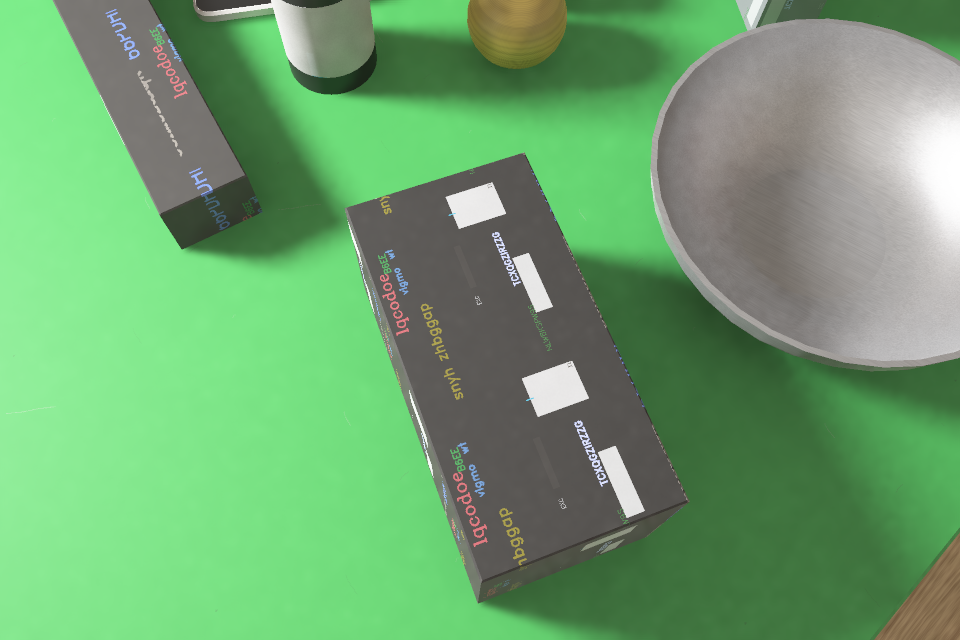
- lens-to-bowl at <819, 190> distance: 46.8 centimetres
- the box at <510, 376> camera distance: 33.7 centimetres
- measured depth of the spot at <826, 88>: 47.0 centimetres
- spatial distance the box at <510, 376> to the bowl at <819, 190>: 23.8 centimetres
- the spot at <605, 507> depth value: 31.7 centimetres
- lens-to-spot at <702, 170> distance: 46.1 centimetres
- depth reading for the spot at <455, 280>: 35.4 centimetres
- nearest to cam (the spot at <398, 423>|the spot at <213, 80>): The spot at <398, 423>
